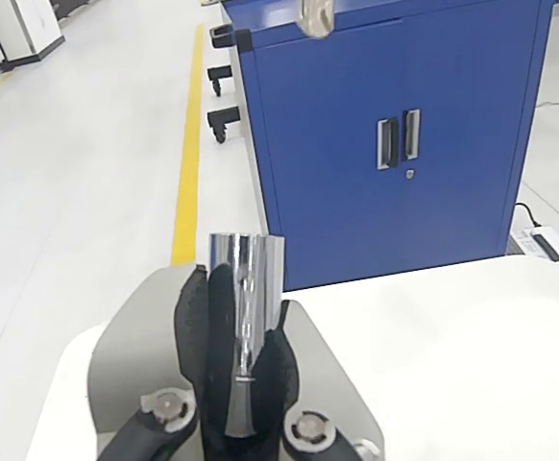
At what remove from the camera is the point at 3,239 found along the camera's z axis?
6.815ft

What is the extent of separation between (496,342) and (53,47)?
6.336 metres

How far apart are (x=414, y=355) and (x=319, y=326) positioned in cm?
10.7

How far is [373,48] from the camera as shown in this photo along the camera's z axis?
38.20 inches

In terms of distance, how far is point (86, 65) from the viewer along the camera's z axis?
15.736 feet

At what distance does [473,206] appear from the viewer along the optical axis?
1177 millimetres

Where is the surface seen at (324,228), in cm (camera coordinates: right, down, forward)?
(10.8, -0.4, 115.2)

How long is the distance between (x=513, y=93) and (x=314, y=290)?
0.758 metres

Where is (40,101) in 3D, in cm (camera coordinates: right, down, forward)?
(-205.3, -111.7, 400.9)

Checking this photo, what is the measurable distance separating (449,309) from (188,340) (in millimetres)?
459

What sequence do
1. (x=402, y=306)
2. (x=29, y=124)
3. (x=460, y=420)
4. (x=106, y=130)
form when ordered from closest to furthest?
(x=460, y=420) → (x=402, y=306) → (x=106, y=130) → (x=29, y=124)

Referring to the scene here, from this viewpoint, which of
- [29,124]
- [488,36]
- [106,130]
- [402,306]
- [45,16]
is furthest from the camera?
[45,16]

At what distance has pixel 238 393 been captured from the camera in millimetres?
101

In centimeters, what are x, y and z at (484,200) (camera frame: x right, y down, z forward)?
(49.7, -7.1, 117.4)

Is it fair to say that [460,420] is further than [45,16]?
No

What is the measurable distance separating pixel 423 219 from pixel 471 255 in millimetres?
193

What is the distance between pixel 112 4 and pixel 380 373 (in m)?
7.115

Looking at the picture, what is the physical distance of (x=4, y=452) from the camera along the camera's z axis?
3.532 ft

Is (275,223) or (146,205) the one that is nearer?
(275,223)

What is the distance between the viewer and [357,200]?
1.129m

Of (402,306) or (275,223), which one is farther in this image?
(275,223)

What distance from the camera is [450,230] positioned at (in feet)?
3.955

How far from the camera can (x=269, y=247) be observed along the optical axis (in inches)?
4.28
